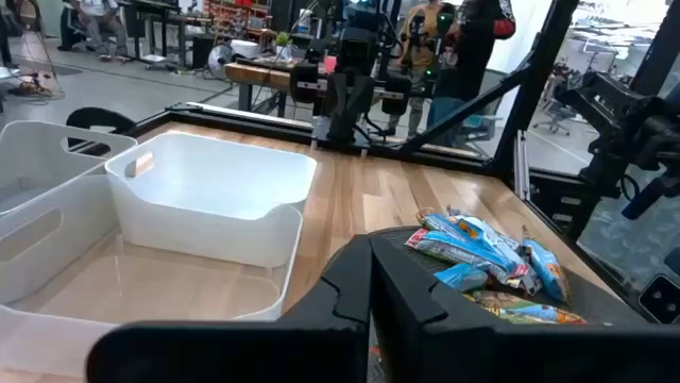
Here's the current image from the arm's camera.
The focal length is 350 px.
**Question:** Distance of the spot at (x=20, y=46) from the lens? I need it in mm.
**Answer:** 3011 millimetres.

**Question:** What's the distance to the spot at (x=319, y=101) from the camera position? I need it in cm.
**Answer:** 57.3 centimetres.

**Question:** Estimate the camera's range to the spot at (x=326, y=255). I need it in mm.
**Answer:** 395 millimetres.

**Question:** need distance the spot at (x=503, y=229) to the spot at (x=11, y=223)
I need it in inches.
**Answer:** 21.5 inches.

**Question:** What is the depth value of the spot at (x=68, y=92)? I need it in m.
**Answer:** 2.721 metres.

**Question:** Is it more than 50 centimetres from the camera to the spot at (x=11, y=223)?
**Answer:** No.

